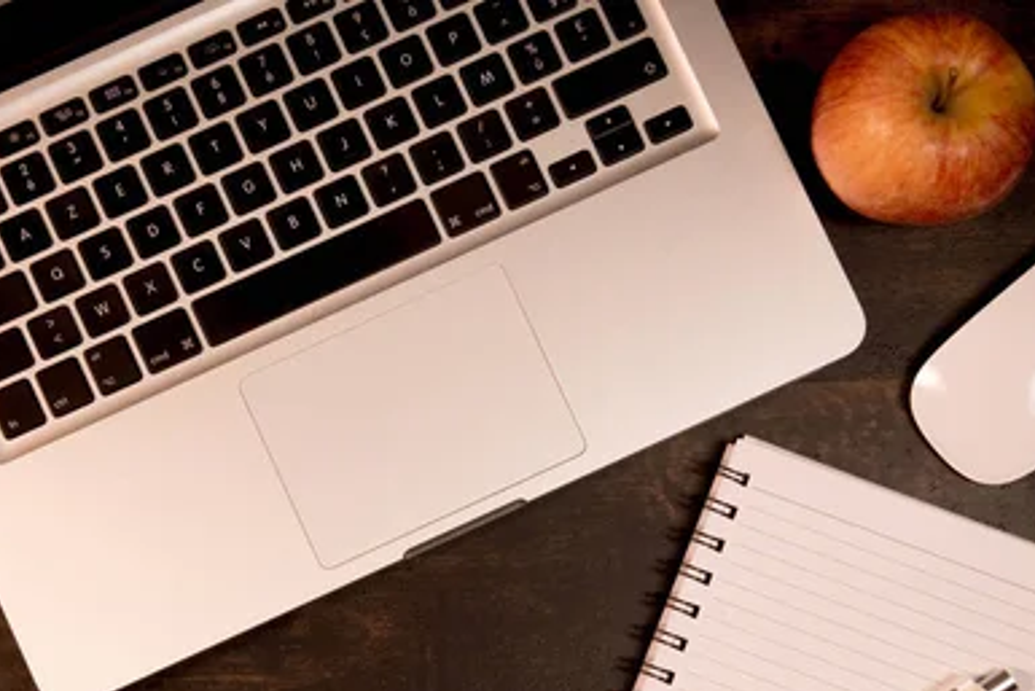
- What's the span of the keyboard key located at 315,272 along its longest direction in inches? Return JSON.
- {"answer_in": 3.4}
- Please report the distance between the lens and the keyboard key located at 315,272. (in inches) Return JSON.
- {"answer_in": 25.5}
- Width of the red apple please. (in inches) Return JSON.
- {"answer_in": 3.0}
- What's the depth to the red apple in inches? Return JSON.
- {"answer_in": 24.9}
